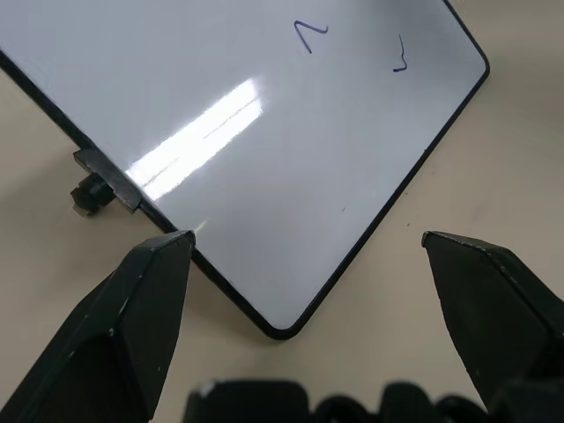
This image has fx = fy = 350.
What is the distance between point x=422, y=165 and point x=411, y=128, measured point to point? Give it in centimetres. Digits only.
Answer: 2.3
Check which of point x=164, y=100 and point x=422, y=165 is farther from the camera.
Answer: point x=422, y=165
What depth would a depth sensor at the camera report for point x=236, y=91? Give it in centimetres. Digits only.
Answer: 16.9
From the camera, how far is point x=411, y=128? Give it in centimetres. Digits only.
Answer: 21.0
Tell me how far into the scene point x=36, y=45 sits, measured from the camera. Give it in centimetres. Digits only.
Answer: 13.9
